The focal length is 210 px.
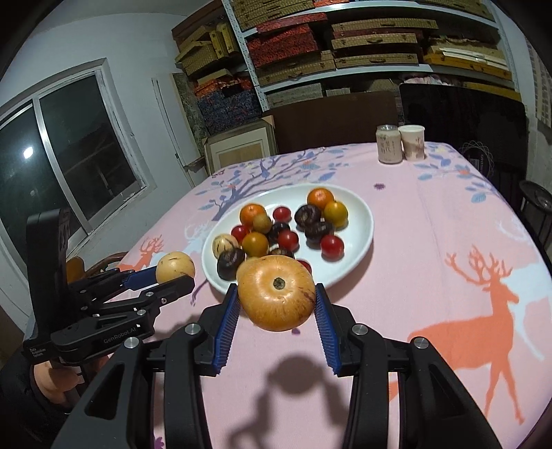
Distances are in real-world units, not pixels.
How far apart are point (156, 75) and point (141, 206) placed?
3.544ft

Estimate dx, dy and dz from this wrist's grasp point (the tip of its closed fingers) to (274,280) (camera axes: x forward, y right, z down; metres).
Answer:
(-0.022, -0.003, -0.013)

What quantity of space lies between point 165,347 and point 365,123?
140.8cm

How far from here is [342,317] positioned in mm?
84

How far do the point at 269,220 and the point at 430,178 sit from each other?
355 mm

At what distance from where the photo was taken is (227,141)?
1.499 m

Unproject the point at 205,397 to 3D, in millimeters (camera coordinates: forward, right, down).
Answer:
(166, -76, 170)

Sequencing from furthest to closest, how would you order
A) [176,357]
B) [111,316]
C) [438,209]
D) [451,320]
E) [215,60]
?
[215,60] → [438,209] → [451,320] → [111,316] → [176,357]

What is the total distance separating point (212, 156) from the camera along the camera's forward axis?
5.285 ft

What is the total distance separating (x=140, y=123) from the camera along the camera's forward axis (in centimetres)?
114.0

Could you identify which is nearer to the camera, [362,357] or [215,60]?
[362,357]

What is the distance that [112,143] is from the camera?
1066mm

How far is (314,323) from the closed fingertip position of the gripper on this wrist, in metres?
0.109

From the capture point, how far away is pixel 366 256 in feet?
0.865

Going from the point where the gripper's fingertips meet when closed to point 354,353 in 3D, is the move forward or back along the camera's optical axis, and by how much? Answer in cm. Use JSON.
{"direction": "back", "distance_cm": 6.4}

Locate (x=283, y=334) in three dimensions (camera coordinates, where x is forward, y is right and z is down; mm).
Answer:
(212, 6, 107)

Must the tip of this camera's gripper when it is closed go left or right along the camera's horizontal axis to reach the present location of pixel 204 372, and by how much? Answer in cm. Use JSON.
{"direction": "left", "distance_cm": 2.7}

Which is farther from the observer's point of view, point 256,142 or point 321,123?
point 256,142

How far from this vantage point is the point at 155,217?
1.367 m

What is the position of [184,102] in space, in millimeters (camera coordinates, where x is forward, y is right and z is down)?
(1408, -784, -1124)

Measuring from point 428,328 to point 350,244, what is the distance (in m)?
0.154

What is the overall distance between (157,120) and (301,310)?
172.5 cm

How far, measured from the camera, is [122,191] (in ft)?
3.919

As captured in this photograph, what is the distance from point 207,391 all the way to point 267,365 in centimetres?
7.4

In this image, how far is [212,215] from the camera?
49.1 centimetres

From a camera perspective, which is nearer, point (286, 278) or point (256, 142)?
point (286, 278)

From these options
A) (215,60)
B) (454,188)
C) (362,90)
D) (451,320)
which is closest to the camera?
(451,320)
